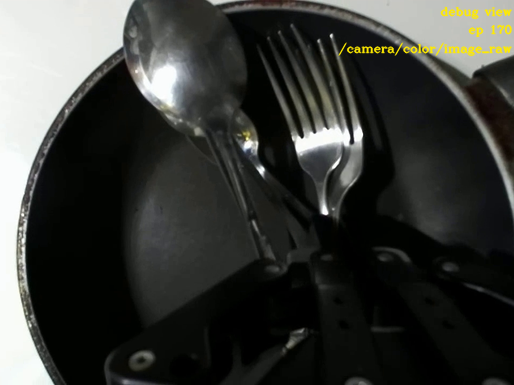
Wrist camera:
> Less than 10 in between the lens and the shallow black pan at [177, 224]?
Yes.
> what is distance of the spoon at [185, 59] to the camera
~6.1 in.
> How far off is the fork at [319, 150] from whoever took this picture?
~6.9 in.
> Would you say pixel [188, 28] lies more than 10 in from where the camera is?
No.
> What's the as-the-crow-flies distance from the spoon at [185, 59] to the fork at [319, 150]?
~2.7 in.
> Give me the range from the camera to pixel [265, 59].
~6.9 in.
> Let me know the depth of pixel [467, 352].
~3.0 in.
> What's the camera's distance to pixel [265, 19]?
~6.5 in.
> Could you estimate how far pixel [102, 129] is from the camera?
~7.1 in.
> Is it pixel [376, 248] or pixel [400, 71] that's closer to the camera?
Pixel [376, 248].
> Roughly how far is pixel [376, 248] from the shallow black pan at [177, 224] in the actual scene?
~4.1 in.
